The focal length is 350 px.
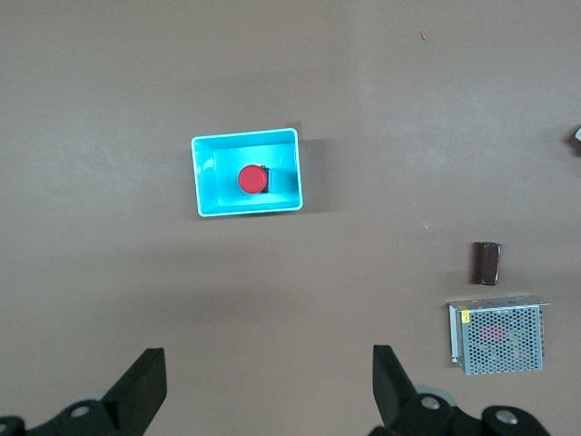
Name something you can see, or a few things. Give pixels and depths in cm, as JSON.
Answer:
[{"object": "box", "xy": [204, 177], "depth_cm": 50.5}, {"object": "button", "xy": [251, 179], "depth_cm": 46.4}]

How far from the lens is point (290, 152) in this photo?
1.759 ft

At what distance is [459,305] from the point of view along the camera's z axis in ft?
1.725

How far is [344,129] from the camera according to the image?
1.730 ft

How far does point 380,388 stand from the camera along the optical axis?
13.6 centimetres

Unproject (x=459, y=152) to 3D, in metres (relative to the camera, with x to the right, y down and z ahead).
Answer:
(0.247, -0.103, 0.518)

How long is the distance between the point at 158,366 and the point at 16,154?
604 mm

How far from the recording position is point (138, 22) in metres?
0.533

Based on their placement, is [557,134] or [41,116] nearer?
[557,134]

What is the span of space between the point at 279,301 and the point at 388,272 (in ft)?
0.578

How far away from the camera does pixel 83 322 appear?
0.589 meters

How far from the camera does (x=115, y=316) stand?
58.3cm

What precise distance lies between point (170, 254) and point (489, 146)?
1.696ft

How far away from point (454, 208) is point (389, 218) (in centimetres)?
9.7

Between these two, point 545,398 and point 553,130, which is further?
point 545,398

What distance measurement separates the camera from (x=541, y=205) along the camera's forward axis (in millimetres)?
518

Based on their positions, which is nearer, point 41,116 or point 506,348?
point 506,348

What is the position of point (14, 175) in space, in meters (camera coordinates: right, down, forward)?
(-0.456, -0.076, 0.571)
